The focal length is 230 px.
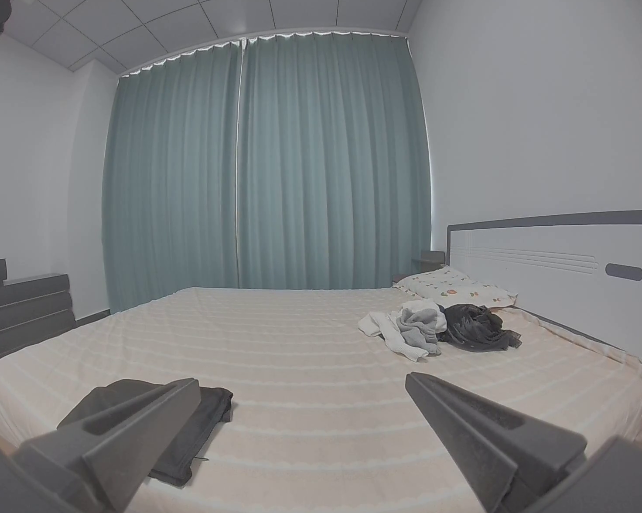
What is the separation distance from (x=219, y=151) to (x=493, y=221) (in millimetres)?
2122

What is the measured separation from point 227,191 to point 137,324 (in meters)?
1.378

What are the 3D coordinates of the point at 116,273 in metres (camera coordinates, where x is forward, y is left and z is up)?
(1.847, 2.194, -0.165)

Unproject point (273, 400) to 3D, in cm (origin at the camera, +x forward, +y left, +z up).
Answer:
(42.3, 9.6, -30.8)

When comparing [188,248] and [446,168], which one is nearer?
[446,168]

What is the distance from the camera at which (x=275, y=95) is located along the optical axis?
1.781m

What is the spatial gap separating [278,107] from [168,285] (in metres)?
1.961

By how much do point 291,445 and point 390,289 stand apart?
135.9 cm

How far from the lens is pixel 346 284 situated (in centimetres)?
191.8

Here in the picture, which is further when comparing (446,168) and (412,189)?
(412,189)

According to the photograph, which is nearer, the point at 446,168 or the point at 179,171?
the point at 446,168

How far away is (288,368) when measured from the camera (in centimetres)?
55.8

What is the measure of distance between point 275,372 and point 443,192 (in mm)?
1783

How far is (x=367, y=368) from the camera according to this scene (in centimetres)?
56.0

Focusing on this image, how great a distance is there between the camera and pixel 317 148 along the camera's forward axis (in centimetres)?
183.1

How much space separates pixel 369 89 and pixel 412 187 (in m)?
0.987

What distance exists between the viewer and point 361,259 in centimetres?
191.3

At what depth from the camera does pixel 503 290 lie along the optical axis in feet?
3.255

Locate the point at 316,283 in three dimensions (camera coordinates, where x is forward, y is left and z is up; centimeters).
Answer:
(190.6, 3.7, -22.5)

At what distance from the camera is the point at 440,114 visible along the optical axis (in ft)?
5.133

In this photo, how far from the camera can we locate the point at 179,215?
183.2 cm
